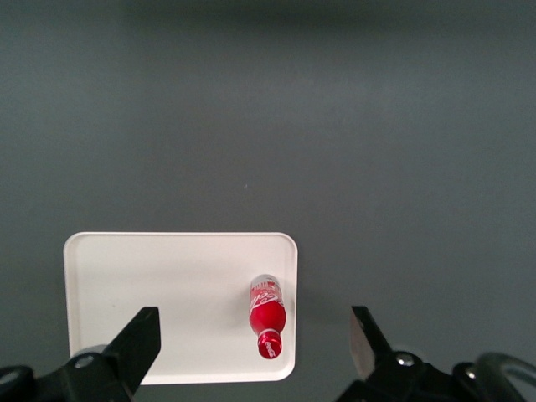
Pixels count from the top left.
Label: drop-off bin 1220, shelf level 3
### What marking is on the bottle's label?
White lettering

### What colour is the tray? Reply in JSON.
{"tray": "white"}

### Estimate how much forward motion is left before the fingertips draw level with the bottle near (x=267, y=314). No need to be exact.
265 mm along the approach axis.

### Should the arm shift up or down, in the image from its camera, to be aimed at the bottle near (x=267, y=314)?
Needs to go down.

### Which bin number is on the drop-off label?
Bin 1220

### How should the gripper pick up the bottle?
Grip it gently around the middle of its body so it doesn't roll or slip.

